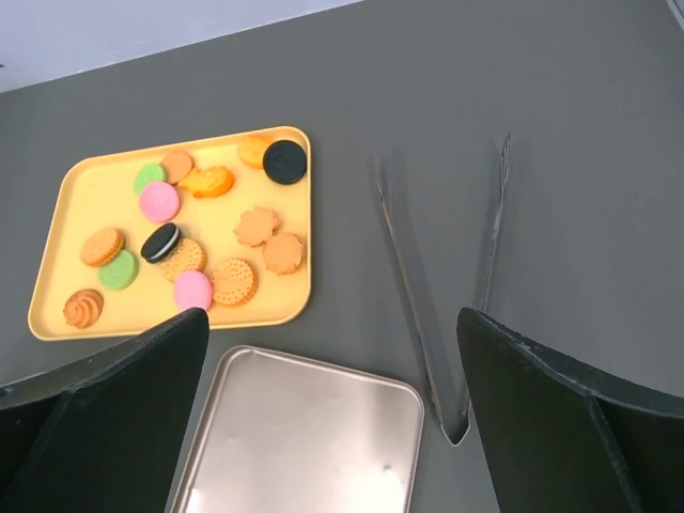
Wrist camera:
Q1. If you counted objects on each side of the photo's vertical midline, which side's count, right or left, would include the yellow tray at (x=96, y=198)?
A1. left

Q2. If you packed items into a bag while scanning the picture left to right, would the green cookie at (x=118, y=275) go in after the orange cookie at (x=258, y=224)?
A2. no

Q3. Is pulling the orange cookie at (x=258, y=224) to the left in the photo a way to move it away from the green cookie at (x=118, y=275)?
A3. no

